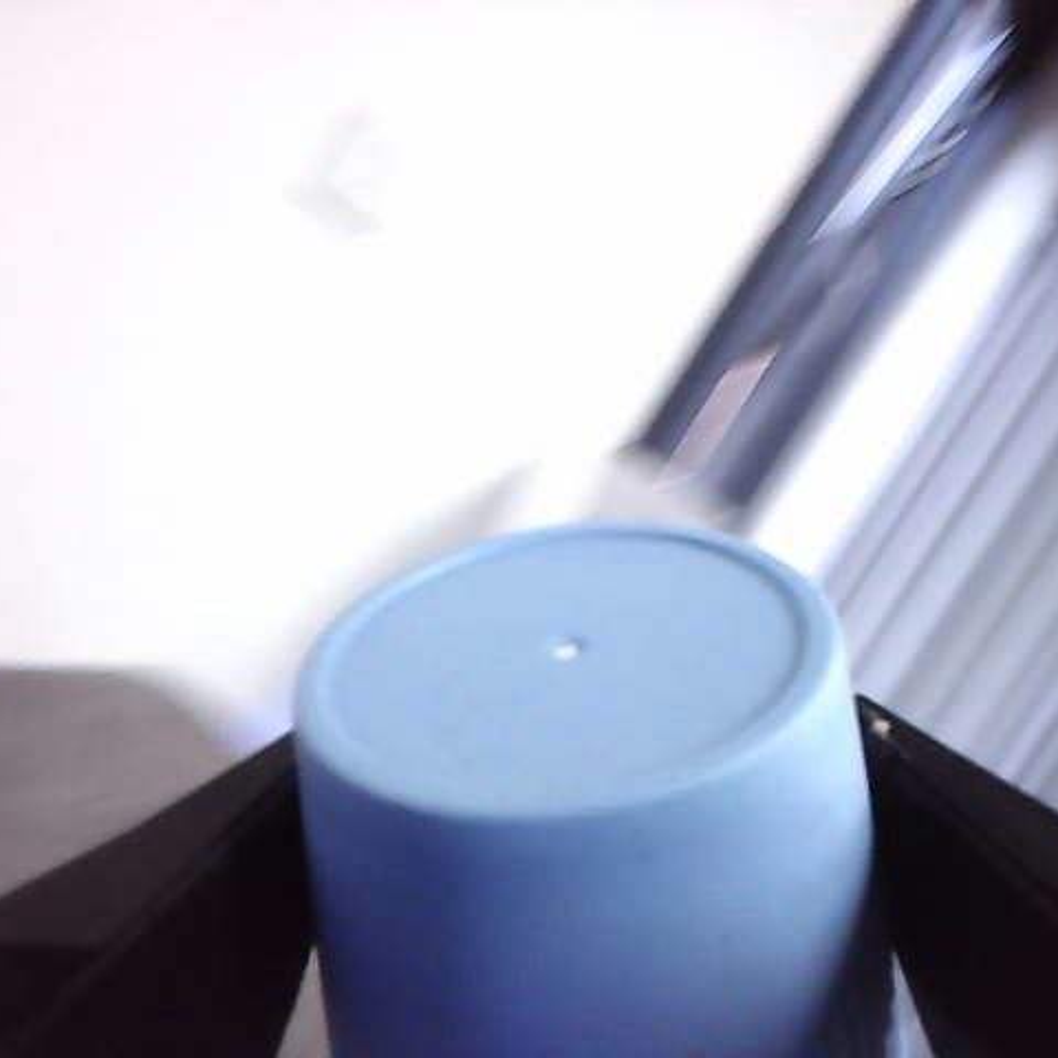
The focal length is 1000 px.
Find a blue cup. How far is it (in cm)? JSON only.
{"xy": [571, 770], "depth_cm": 8.6}
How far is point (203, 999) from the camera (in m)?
0.094
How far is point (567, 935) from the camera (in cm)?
8.3
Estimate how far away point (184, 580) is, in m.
0.860
